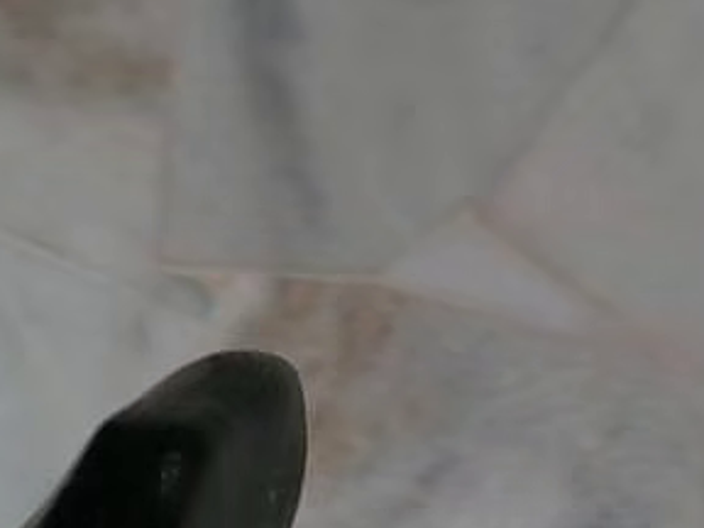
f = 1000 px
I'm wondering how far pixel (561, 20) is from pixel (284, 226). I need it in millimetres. 256 millimetres
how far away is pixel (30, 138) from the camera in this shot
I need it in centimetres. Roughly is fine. 88 centimetres
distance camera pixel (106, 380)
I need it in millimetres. 814 millimetres
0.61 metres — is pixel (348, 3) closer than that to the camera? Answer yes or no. No
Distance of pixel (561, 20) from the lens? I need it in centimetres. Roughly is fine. 73 centimetres
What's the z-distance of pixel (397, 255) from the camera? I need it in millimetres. 738 millimetres
